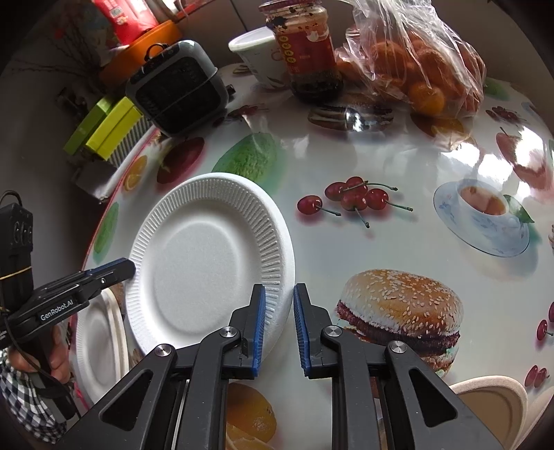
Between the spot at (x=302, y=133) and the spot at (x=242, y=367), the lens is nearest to the spot at (x=242, y=367).
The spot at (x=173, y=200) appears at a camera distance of 19 centimetres.
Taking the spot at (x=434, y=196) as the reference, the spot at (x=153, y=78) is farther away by 5 centimetres.
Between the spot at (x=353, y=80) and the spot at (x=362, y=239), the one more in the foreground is the spot at (x=362, y=239).
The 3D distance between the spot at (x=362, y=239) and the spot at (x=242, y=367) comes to 11 centimetres.
